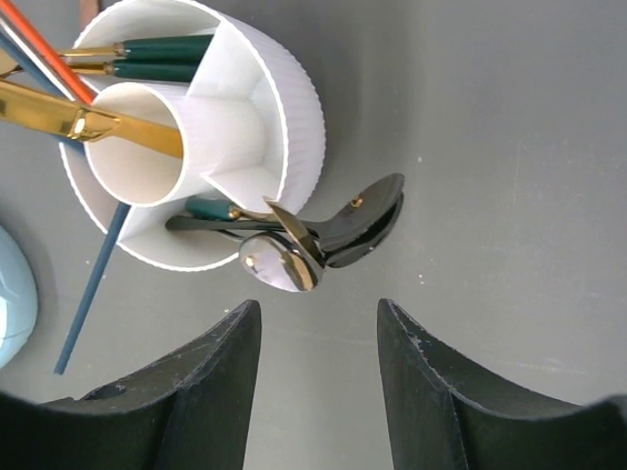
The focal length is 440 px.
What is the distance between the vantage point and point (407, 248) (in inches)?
12.28

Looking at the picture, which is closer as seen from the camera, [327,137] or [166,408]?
[166,408]

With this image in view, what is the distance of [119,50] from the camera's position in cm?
24.9

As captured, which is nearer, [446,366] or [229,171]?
[446,366]

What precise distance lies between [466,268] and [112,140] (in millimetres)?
236

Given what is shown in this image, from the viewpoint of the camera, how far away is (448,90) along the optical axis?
0.277m

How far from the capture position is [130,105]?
0.754 feet

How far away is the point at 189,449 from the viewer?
69 mm

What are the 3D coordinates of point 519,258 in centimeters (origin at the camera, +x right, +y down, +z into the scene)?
(13.9, 1.6, 28.8)

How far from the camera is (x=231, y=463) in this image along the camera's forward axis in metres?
0.100

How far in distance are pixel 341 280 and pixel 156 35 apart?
203 mm

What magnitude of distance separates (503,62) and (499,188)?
0.253 feet

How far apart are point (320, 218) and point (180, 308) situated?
0.530ft

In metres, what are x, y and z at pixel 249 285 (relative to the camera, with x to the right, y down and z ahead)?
(-0.053, 0.042, 0.363)

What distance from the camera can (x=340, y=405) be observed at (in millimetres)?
364

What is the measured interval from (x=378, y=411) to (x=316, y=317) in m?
0.095

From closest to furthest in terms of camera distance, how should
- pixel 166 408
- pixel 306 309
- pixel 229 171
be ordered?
pixel 166 408, pixel 229 171, pixel 306 309

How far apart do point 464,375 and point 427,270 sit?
234 mm

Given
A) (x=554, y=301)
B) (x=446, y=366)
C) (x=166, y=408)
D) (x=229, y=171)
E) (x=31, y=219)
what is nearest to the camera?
(x=166, y=408)

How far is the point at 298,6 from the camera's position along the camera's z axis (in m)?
0.295

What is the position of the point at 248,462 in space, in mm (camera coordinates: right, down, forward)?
(-63, 222, 417)

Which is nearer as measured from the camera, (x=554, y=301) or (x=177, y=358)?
(x=177, y=358)

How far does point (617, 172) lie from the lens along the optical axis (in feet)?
0.844
